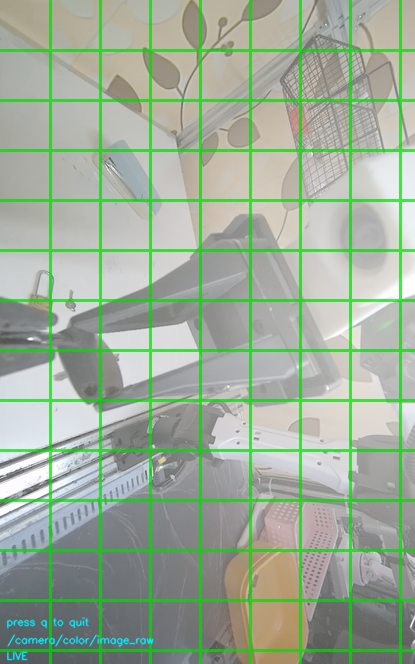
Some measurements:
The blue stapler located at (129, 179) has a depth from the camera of 56.8cm.
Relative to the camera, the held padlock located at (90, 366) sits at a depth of 10.7cm.
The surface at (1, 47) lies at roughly 46.2cm from the camera.
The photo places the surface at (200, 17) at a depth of 55.5cm.
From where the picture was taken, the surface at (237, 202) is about 78.1cm away.
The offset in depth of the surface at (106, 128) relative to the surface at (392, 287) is 52.7cm.
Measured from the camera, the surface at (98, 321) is 11.5cm away.
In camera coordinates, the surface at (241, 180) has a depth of 77.2cm.
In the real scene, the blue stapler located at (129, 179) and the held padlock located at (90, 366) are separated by 57.4cm, point to point.
